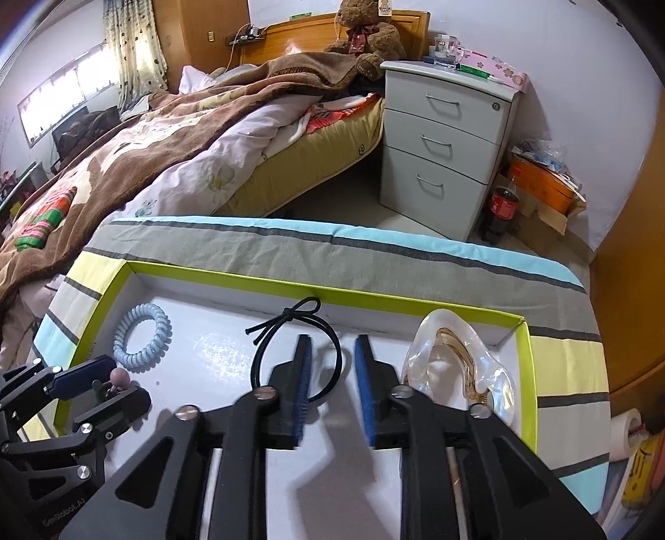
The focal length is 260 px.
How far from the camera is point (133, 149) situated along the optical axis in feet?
1.783

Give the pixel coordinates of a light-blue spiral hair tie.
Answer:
[142,337]

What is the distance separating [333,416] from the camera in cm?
11.7

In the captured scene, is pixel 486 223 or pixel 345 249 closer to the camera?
pixel 345 249

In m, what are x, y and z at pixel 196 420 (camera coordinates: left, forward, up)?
(0.041, 0.060, -0.045)

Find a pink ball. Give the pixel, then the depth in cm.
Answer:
(119,381), 11.0 cm

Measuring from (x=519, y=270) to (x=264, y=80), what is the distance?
915mm

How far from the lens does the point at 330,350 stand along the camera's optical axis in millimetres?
141

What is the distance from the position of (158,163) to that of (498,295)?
0.667 meters

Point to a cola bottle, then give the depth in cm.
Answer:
(503,206), 72.0 cm

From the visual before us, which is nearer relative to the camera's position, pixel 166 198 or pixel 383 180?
pixel 166 198

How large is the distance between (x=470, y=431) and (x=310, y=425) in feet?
0.274

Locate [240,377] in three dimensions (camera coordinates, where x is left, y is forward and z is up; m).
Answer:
(0.052, 0.131, -0.061)

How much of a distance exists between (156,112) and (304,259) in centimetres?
154.0

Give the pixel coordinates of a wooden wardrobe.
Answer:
(634, 290)

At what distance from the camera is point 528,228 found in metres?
0.783

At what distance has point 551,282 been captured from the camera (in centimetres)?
16.2

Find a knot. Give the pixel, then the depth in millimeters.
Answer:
(287, 314), 127 millimeters

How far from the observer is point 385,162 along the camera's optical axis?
857mm

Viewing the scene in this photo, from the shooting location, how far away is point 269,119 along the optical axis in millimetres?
547

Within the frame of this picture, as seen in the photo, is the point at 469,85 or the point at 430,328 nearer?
the point at 430,328

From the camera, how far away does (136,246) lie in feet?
0.696
